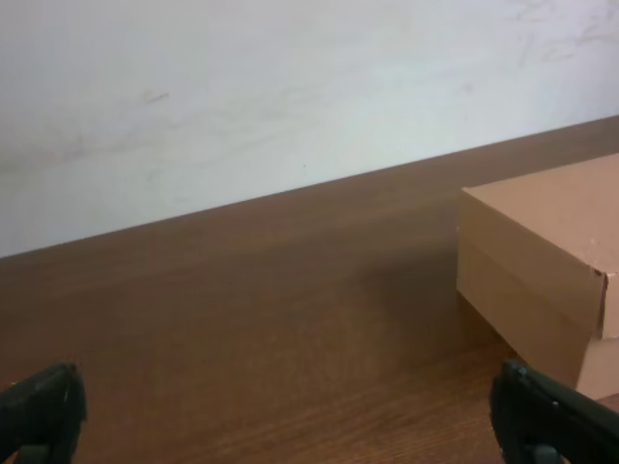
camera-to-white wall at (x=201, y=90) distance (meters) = 0.551
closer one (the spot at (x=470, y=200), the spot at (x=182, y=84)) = spot at (x=470, y=200)
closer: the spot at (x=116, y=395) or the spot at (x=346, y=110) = spot at (x=116, y=395)
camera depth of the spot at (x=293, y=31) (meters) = 0.547
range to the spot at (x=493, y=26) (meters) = 0.608
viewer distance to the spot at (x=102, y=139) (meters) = 0.547
